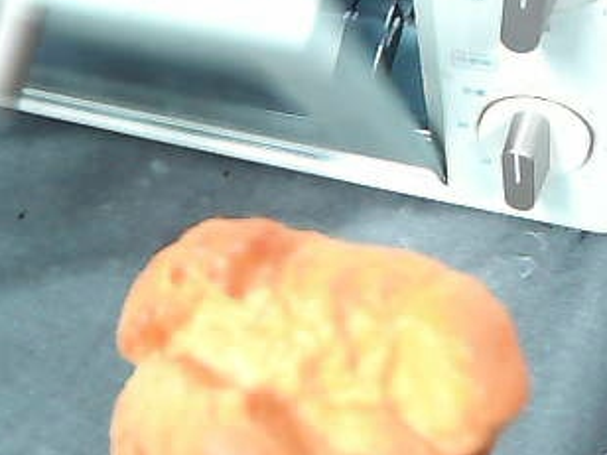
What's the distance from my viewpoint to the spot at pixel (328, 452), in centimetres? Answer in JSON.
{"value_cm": 9.3}
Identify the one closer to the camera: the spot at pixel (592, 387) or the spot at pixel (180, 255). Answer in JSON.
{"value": "spot at pixel (180, 255)"}
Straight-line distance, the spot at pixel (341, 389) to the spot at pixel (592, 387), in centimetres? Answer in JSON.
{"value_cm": 24.9}
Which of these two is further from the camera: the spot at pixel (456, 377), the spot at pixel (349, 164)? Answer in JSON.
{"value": "spot at pixel (349, 164)"}
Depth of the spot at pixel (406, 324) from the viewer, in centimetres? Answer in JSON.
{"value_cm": 9.9}
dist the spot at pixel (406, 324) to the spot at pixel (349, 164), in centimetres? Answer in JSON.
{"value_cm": 25.8}
